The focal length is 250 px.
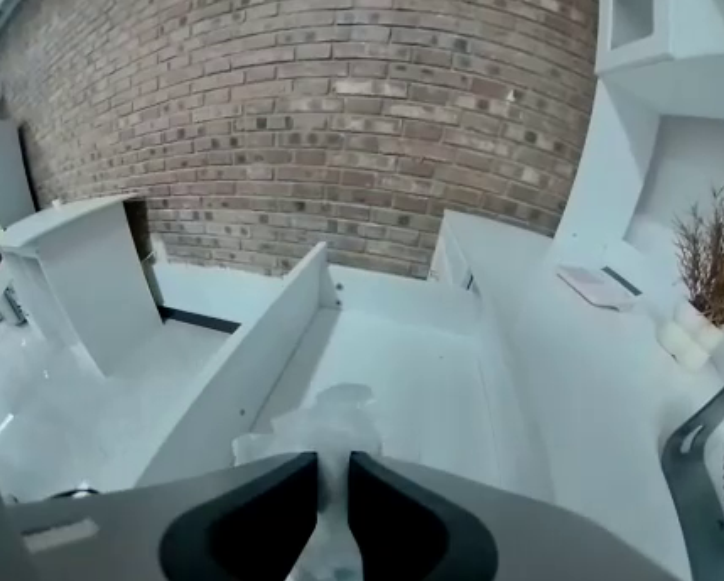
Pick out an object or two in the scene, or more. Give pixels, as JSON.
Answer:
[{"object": "countertop", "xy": [591, 401]}]

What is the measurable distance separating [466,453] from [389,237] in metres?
0.805

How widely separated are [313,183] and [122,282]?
1.032 m

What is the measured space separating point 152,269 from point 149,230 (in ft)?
0.744

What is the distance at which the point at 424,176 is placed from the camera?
2.729 ft

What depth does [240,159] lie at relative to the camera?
34.72 inches

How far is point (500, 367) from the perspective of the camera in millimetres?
268

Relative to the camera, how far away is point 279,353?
299 mm

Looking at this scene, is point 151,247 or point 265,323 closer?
point 265,323

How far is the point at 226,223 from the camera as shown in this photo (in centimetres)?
101.7

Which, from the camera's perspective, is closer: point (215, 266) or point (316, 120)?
point (316, 120)

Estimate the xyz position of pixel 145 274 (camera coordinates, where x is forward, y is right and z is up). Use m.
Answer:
(1.188, -1.235, 0.140)

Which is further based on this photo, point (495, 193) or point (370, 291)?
point (495, 193)

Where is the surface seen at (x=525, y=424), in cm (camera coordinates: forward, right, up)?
(18.0, 14.3, -10.8)

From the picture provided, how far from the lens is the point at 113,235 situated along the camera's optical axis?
34.17 inches

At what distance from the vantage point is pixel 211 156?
34.75 inches

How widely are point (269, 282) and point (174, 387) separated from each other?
65.1cm

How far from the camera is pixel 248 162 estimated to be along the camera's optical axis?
0.885 metres
